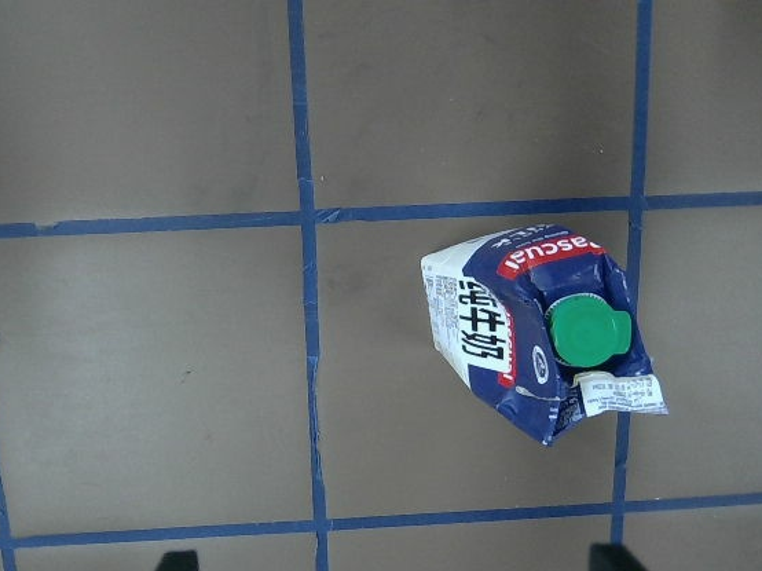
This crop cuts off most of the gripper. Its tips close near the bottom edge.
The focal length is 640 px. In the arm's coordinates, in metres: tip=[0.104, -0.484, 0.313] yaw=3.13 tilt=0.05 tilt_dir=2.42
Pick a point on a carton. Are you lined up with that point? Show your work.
Carton: at (532, 330)
Spot straight below the gripper: (343, 347)
Error right in the image ≈ 0.081 m
Error up in the image ≈ 0.036 m
Image right, in the arm's axes = (cos(yaw), sin(yaw)) = (cos(3.13), sin(3.13)) = (-1.000, 0.012)
Image up, in the arm's axes = (-sin(yaw), cos(yaw)) = (-0.012, -1.000)
Move = error right × image right + error up × image up = 0.081 × (-1.000, 0.012) + 0.036 × (-0.012, -1.000) = (-0.081, -0.035) m
Goal = tip + move = (0.104, -0.484) + (-0.081, -0.035) = (0.023, -0.519) m
Length of the move = √((-0.081)² + (-0.035)²) = 0.088 m
Lined up (within 0.02 m)? 0.088 ≥ 0.02, so no
